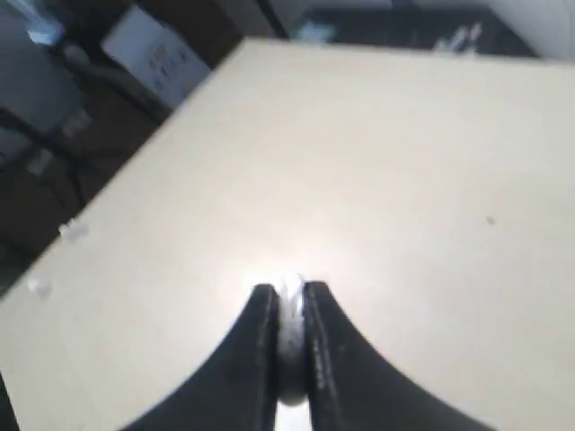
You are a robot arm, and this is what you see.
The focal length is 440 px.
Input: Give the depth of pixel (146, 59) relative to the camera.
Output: 155.9 cm
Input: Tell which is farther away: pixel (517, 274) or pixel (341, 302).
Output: pixel (341, 302)
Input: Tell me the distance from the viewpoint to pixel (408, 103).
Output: 53.7 cm
